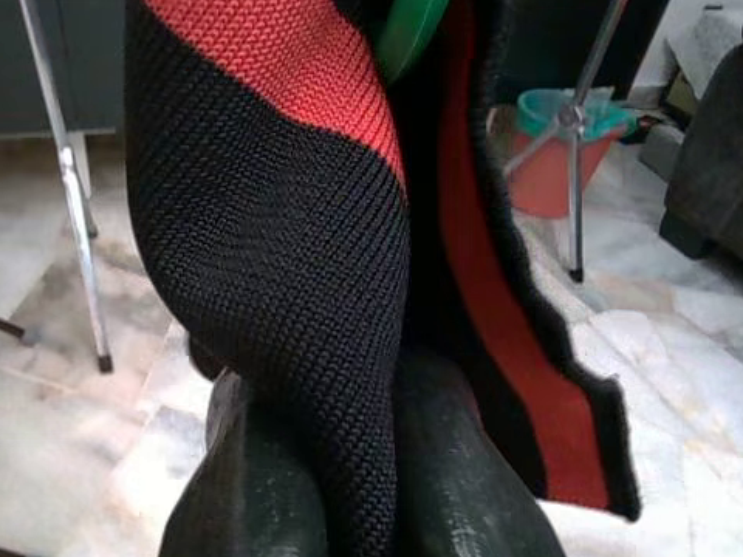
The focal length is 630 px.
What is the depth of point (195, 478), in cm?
6.5
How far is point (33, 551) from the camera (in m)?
0.822
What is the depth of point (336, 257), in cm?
6.5
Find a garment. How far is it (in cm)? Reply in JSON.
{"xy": [321, 214], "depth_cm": 6.6}
